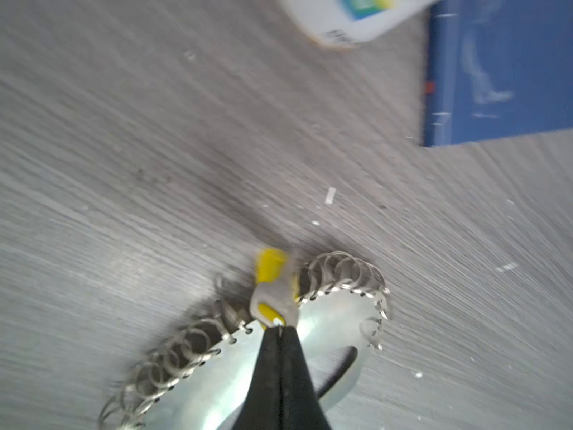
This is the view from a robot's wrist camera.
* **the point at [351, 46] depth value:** 12.7 cm
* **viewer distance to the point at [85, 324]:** 12.2 cm
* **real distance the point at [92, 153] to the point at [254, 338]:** 12.2 cm
